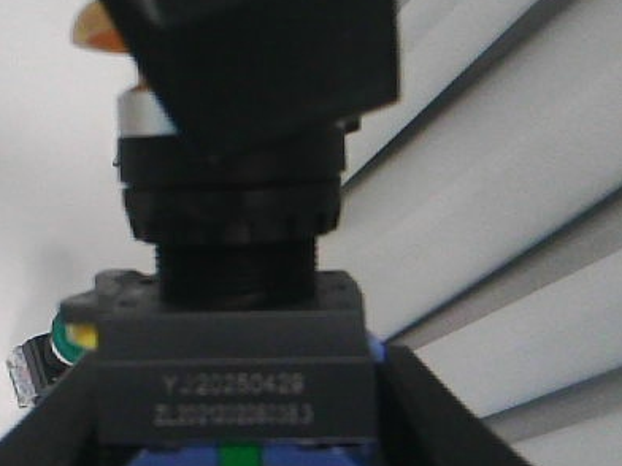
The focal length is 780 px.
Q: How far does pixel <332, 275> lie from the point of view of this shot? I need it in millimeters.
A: About 109 millimeters
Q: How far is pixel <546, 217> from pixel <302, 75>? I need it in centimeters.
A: About 44.2 centimeters
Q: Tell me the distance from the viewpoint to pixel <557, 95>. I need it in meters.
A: About 0.477 meters
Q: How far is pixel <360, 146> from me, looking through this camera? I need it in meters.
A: About 0.595 meters
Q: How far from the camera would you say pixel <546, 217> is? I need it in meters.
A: About 0.501 meters
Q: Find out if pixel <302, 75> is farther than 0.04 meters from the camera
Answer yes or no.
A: Yes
